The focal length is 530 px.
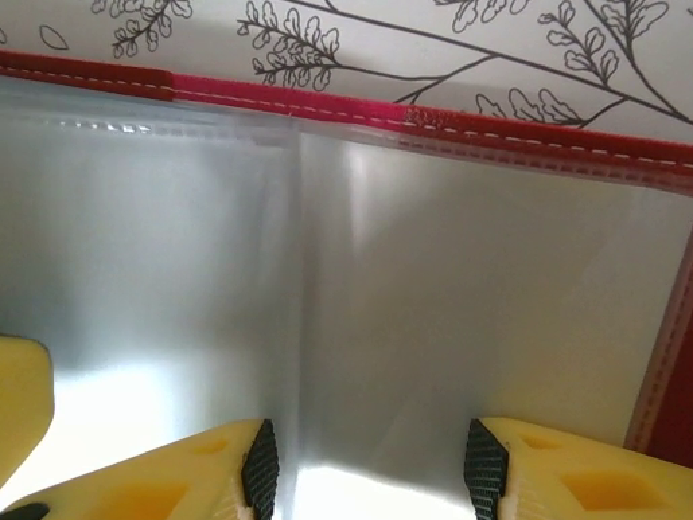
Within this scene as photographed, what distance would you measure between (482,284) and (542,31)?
39 mm

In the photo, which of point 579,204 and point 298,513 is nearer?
point 579,204

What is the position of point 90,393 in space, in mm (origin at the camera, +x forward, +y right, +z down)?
(108, -51, 27)

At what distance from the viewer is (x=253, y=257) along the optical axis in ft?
0.295

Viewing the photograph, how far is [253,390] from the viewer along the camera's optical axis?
0.098 metres

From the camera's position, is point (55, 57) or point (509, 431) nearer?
point (509, 431)

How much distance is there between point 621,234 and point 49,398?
92mm

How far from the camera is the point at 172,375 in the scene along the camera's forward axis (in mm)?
101

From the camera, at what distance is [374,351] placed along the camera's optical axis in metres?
0.091

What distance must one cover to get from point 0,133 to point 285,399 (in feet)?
0.236

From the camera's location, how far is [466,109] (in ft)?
0.268

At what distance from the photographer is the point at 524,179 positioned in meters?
0.077

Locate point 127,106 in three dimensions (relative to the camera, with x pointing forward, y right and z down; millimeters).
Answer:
(93, -38, -27)

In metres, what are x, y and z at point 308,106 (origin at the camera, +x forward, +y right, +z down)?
(0.088, -0.006, -0.026)

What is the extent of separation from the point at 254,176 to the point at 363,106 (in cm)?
2.1

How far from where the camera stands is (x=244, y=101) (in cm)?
9.1

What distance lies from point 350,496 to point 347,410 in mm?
18

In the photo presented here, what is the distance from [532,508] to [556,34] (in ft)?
0.218

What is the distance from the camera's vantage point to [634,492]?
68 mm

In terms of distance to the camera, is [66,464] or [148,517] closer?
[148,517]

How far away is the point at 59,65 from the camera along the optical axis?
0.101m
